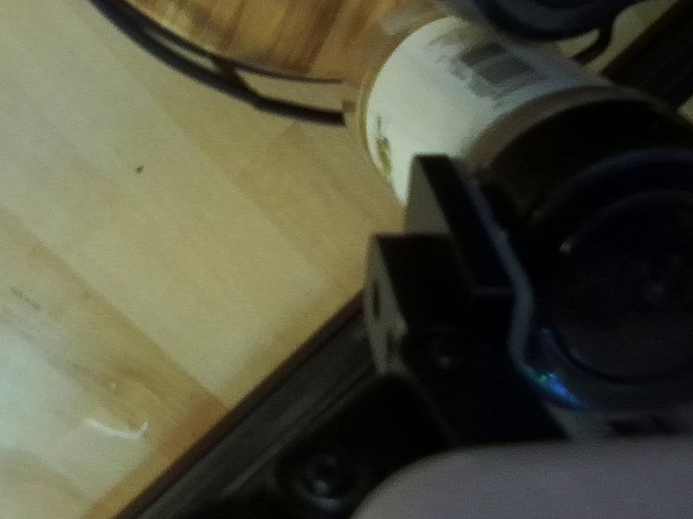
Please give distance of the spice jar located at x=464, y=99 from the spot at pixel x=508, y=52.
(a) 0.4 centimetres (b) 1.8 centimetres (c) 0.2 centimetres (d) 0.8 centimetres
(b) 1.8 centimetres
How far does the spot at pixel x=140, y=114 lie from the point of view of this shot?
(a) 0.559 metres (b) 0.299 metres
(b) 0.299 metres
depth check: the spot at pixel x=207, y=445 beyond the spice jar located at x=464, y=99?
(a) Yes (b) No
(a) Yes
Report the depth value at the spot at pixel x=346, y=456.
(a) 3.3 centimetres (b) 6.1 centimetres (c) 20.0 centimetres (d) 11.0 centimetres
(d) 11.0 centimetres
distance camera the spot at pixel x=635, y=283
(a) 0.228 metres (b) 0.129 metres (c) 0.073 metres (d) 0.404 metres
(b) 0.129 metres
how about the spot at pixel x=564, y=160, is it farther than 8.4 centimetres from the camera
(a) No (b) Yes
(b) Yes
